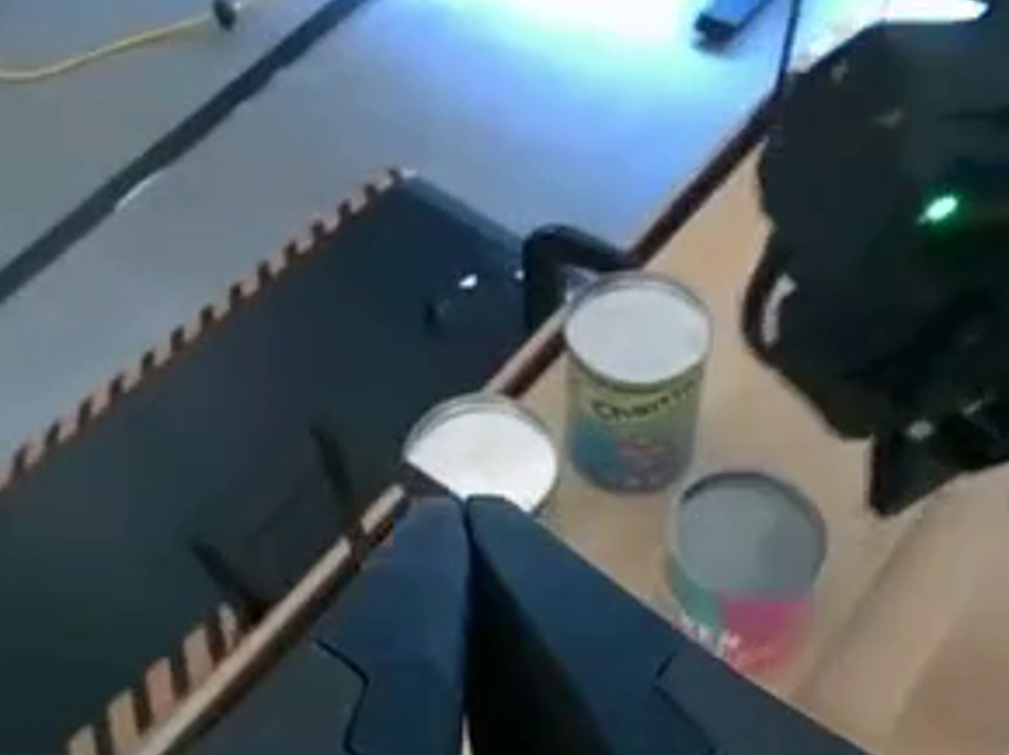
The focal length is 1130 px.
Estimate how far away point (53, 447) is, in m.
1.77
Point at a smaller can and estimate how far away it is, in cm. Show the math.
Position in the image: (742, 568)
Opposite edges: (669, 549), (813, 587)
Apparent span = √((813 − 669)² + (587 − 549)²) = 149 px
Actual span ≈ 5.6 cm
Distance = focal length × actual span ÷ apparent span = 1130 × 5.6 ÷ 149 = 42.5 cm
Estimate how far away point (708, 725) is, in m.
0.06
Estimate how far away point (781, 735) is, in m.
0.06
